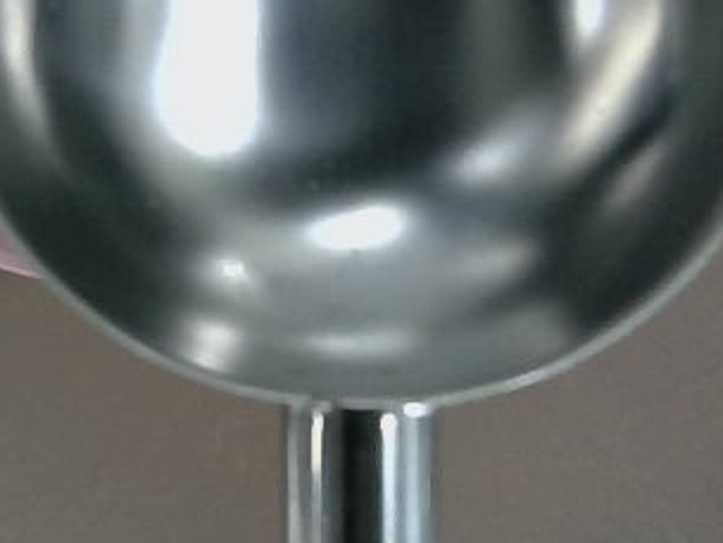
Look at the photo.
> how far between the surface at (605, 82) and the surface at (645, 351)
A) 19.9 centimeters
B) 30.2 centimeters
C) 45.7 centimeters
A)
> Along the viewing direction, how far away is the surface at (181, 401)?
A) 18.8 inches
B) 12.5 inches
B)
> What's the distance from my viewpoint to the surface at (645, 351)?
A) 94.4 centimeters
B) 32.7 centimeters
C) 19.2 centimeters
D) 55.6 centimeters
B)
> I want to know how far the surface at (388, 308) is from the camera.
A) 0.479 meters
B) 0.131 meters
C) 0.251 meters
B)
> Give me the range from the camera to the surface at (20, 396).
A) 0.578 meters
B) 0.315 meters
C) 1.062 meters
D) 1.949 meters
B)
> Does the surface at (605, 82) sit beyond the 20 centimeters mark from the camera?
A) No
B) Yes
A)
